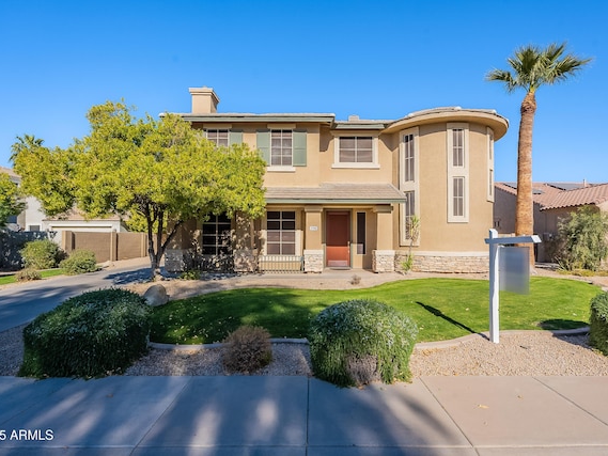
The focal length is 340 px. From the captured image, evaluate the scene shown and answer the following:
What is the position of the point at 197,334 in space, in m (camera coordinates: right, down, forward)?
(-2.05, 2.06, 6.76)

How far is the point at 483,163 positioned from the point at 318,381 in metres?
13.7

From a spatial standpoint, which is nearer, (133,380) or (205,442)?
(205,442)

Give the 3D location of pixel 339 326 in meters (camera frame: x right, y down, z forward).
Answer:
(0.48, 1.31, 4.58)

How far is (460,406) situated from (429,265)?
38.2 ft

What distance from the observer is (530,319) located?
24.3 ft

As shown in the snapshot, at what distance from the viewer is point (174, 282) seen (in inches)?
514

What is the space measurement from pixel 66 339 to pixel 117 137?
27.8ft

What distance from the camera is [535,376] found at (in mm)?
4719

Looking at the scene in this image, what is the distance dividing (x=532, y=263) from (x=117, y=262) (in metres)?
24.7

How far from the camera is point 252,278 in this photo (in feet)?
46.6

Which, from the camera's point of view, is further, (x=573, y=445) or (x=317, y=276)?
(x=317, y=276)

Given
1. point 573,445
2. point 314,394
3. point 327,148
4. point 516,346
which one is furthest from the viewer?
point 327,148

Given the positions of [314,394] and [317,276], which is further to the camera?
[317,276]

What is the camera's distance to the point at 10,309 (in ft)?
31.6

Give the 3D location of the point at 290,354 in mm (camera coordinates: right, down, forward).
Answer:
(-217, 2037, 5589)

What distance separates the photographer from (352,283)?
12.7 meters

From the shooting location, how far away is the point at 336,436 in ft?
11.2

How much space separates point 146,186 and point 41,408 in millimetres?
6859

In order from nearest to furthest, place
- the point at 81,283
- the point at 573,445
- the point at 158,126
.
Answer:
the point at 573,445 → the point at 158,126 → the point at 81,283

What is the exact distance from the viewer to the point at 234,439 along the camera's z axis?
11.1 ft

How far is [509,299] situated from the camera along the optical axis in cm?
938

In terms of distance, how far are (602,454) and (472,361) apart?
7.33 ft
